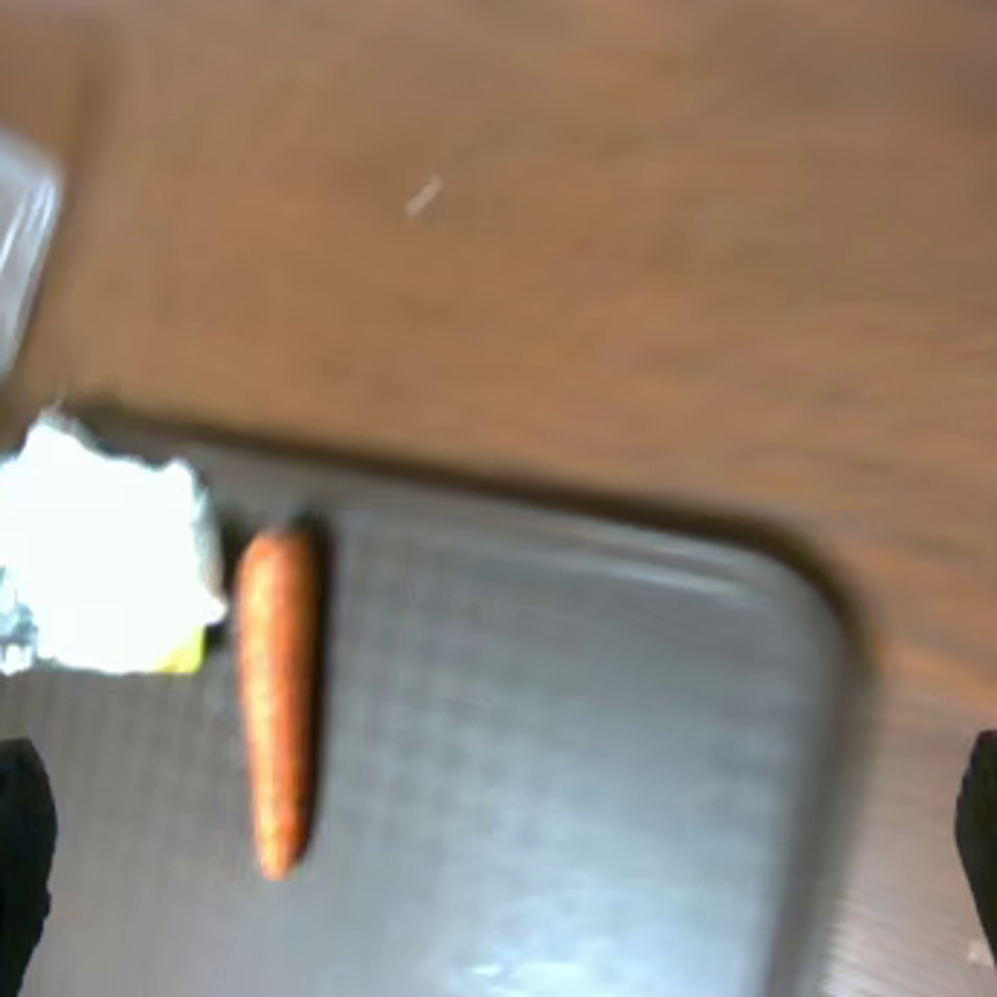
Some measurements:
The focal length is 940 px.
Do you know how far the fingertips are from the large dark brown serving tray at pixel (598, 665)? 9.6 in
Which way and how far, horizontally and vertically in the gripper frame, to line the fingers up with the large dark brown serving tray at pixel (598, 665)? 1.5 in right and 5.1 in down
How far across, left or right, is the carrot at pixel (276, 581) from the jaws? 3.2 in left
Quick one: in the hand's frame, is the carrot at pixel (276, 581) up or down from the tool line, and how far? 4.6 in down
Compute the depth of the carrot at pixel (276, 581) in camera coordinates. 14.3 in
